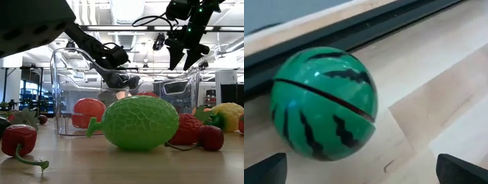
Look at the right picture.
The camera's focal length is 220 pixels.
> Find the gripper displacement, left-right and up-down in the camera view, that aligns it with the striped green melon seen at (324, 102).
1.9 cm to the left and 2.9 cm up
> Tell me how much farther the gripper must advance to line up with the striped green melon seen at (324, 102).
About 0.6 cm
